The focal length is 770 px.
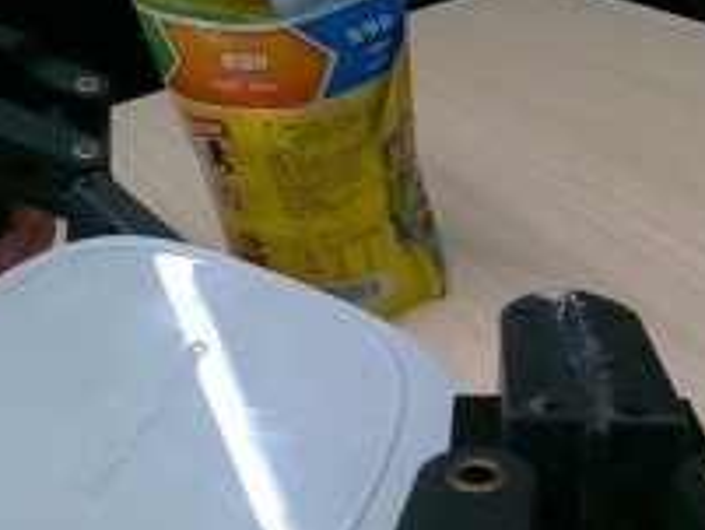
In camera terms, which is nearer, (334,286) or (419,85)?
(334,286)

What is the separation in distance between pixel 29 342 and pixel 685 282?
0.860 ft

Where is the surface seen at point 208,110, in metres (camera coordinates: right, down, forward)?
(-0.050, -0.055, 0.289)

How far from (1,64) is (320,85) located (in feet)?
0.33

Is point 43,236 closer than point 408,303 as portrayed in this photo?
Yes

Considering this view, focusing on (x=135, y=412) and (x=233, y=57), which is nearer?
(x=135, y=412)

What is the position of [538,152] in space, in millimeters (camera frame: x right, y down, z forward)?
(106, -64, 426)

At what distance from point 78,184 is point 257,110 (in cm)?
10.2

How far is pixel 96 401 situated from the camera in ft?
0.42

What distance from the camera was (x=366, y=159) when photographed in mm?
294

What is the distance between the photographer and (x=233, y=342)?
5.01 inches

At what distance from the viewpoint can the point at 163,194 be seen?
0.46m

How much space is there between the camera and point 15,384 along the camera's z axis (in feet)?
0.44

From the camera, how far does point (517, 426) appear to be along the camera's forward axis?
0.243 ft

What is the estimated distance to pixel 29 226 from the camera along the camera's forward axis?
21.2 centimetres

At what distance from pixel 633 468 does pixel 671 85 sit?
18.03 inches

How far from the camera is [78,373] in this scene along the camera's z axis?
0.14 meters
